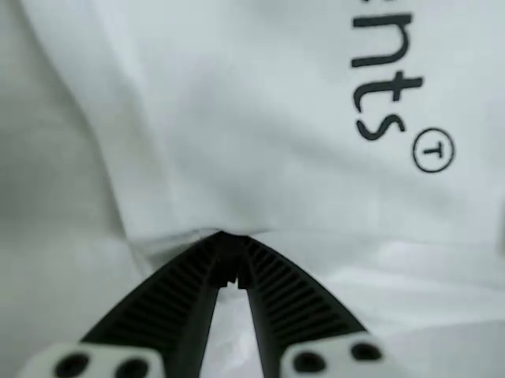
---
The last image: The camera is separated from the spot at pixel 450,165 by 12.1 cm.
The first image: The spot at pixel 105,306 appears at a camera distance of 13.2 cm.
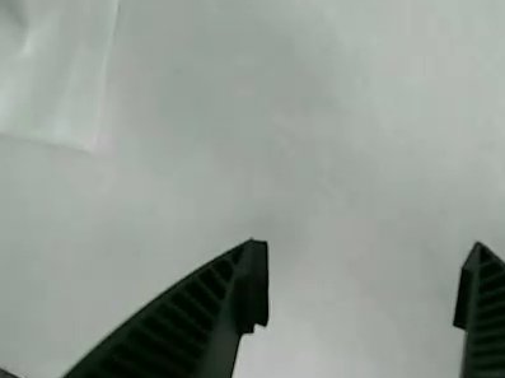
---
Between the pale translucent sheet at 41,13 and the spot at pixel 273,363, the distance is 14.6 cm.
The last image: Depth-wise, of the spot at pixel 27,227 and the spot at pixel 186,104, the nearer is the spot at pixel 186,104.
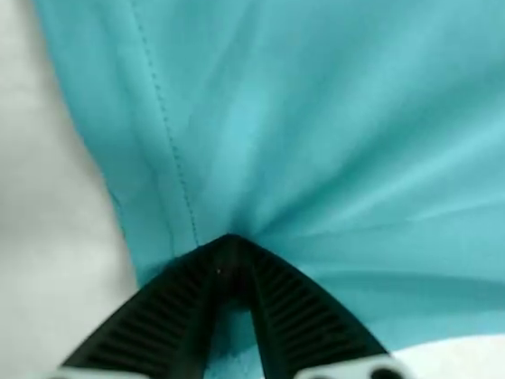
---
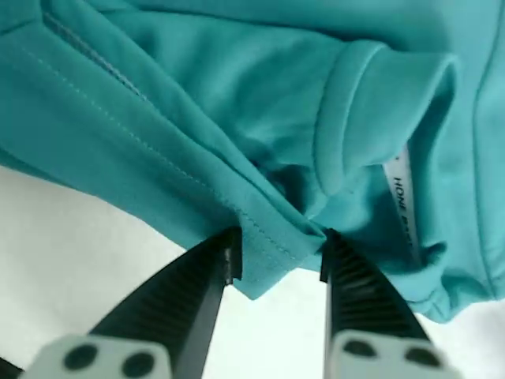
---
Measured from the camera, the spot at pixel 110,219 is 16.0 cm away.
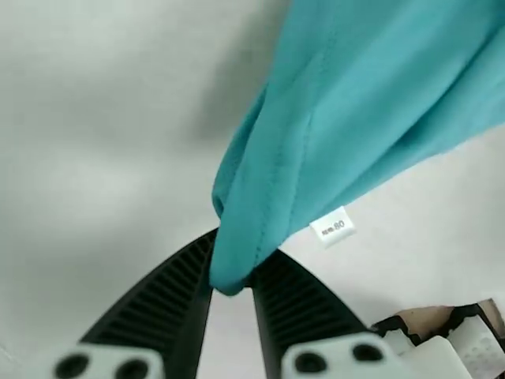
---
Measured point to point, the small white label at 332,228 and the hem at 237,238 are 9.8 cm apart.
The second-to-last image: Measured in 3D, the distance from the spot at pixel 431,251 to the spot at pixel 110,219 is 13.4 cm.
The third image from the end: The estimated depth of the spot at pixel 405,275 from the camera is 13.4 cm.
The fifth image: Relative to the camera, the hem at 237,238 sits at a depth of 11.4 cm.
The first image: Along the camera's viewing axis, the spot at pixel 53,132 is 9.0 cm out.
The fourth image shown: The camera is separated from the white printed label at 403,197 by 13.2 cm.
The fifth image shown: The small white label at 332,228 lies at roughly 19.9 cm from the camera.
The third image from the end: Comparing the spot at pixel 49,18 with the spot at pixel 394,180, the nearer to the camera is the spot at pixel 49,18.
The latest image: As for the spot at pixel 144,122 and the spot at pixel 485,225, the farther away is the spot at pixel 485,225.
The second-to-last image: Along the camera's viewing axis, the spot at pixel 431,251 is 13.2 cm out.
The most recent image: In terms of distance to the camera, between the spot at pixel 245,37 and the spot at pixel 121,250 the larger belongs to the spot at pixel 121,250.
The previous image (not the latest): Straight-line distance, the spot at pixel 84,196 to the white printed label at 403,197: 13.1 cm.
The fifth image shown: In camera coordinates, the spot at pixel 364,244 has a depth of 20.7 cm.
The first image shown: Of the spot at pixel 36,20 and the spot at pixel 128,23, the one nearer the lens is the spot at pixel 36,20.
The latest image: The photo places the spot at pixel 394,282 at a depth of 22.5 cm.
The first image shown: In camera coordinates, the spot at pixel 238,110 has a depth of 11.7 cm.
